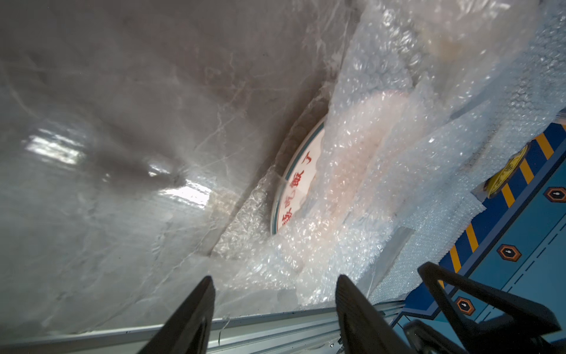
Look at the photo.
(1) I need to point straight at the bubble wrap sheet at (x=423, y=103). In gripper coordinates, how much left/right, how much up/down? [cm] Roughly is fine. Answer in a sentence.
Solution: To line the gripper up with the bubble wrap sheet at (x=423, y=103) in its own frame, it should move 14 centimetres to the right and 6 centimetres up.
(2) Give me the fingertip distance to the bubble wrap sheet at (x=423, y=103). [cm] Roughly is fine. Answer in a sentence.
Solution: The gap between the jaw tips and the bubble wrap sheet at (x=423, y=103) is about 20 centimetres.
